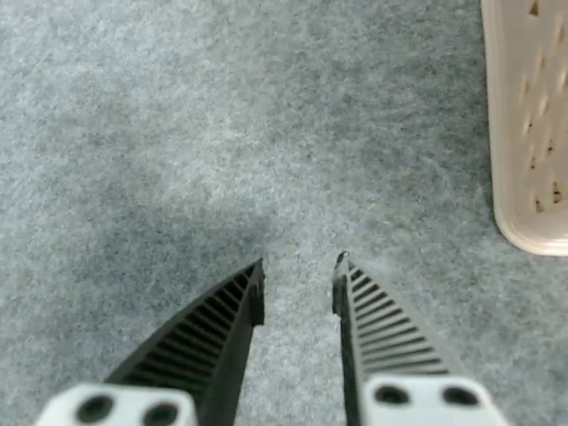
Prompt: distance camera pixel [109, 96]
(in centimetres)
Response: 23.3

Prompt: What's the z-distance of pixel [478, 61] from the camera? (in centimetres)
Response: 19.3

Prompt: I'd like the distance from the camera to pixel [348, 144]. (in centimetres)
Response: 19.7

